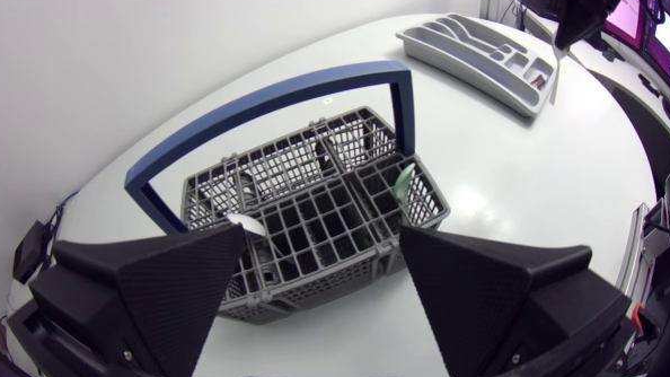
Need depth of the point at (155, 149) from the camera.
A: 61 cm
B: 13 cm
C: 6 cm
D: 28 cm
B
Distance, the point at (291, 91) to the point at (143, 190)?
A: 7 cm
B: 12 cm
B
depth from camera for the point at (400, 178)
A: 18 cm
B: 11 cm
A
need distance the point at (155, 149) to the point at (510, 52)
A: 71 cm
B: 195 cm
C: 324 cm
D: 118 cm
A
Distance of the point at (460, 333) from the lens?
A: 4 cm
B: 6 cm
B
the point at (143, 190) or the point at (510, 52) nearer to camera
A: the point at (510, 52)
B: the point at (143, 190)
B
From where this photo was taken, how far away is the point at (390, 323)?
A: 25 cm
B: 41 cm
A
Estimate the distance that separates the point at (390, 323) and the point at (460, 333).
A: 21 cm
B: 12 cm
C: 6 cm
A
